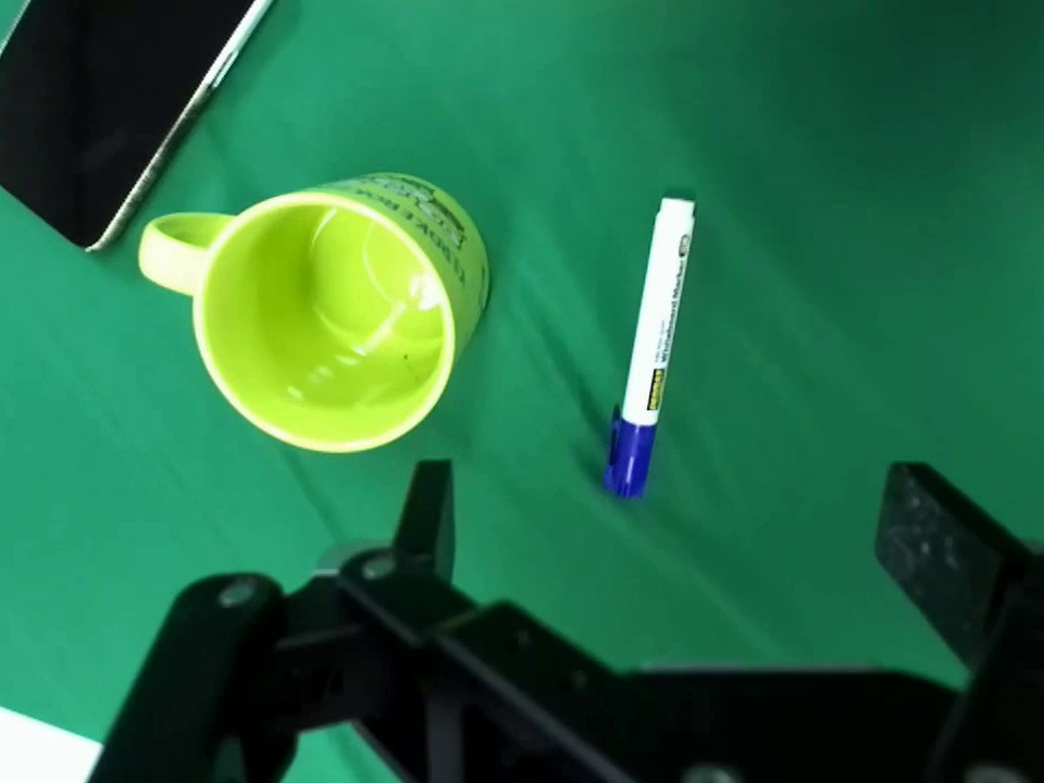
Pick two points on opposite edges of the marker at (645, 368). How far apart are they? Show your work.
True size ≈ 13.3 cm
Opposite edges: (620, 497), (679, 198)
Apparent size = √((679 − 620)² + (497 − 198)²) = 305 px
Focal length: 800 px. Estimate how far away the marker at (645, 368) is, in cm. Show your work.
Depth = focal length × true size ÷ apparent size = 800 × 13.3 ÷ 305 = 34.9 cm
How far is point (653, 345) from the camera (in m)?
0.334
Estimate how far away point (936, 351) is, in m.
0.336
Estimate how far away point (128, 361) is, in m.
0.369
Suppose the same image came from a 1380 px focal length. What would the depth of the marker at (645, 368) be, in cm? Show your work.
Depth = focal length × true size ÷ apparent size = 1380 × 13.3 ÷ 305 = 60.2 cm
